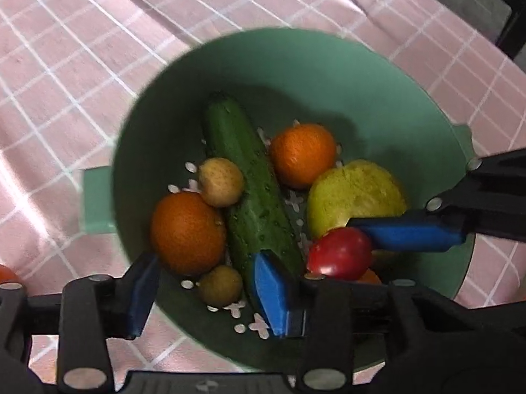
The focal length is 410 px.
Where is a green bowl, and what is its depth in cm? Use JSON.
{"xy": [287, 75], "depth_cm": 26.5}
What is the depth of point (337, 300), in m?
0.087
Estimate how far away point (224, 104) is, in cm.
24.5
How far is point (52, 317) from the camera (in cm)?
9.1
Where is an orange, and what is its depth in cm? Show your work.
Pixel: (187, 233)
Edges: (188, 191), (188, 275)
Apparent size = 275 - 191 = 84 px
Actual size ~ 4.5 cm
Depth = focal length * actual size / apparent size = 410 * 4.5 / 84 = 22.0 cm
